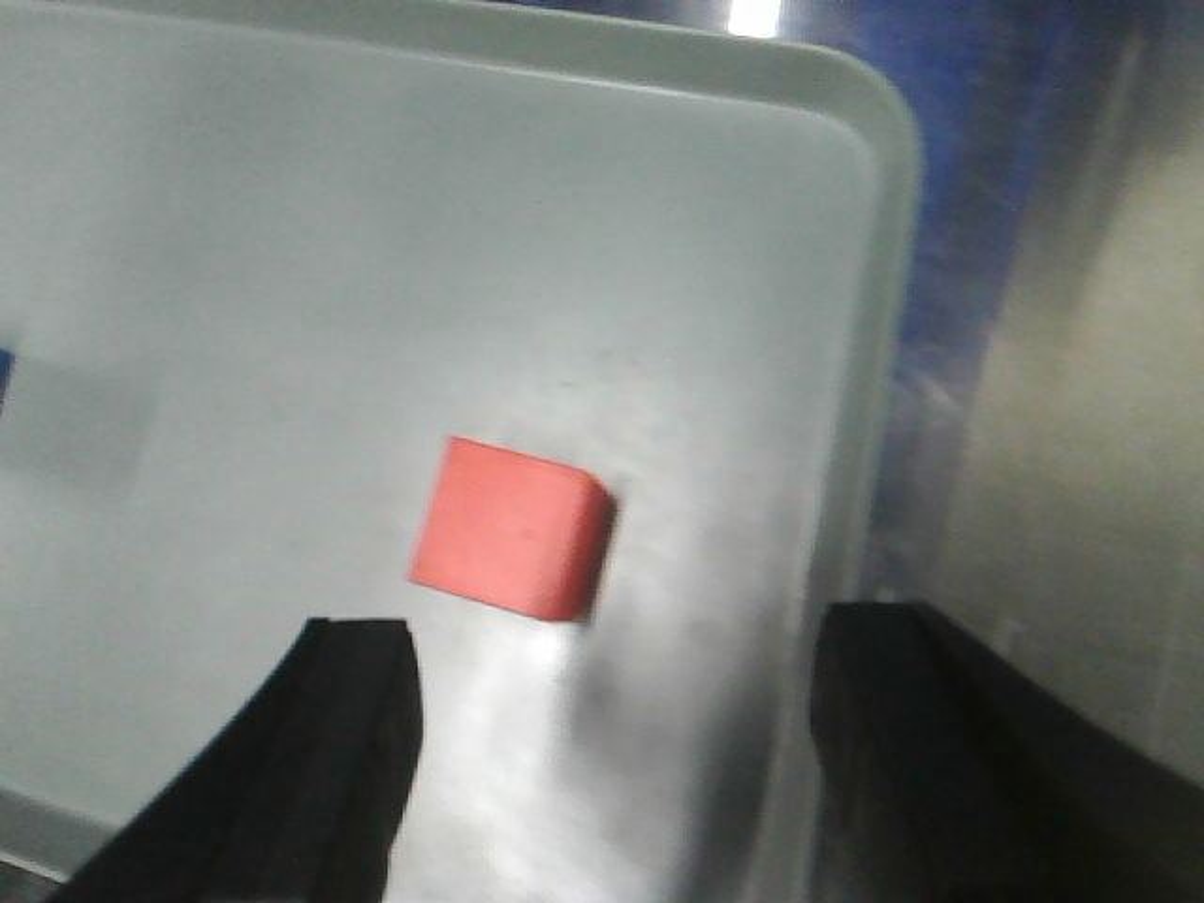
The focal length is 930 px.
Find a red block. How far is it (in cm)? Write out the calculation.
Location: (516, 531)
Endpoints: (494, 605), (537, 459)
Size in pixels = √((537 − 494)² + (605 − 459)²) = 152 px
True size ≈ 3.4 cm
Distance = focal length × true size ÷ size in pixels = 930 × 3.4 ÷ 152 = 20.8 cm
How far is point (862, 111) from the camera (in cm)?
24.7
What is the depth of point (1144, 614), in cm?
22.1
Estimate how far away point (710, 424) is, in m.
0.244
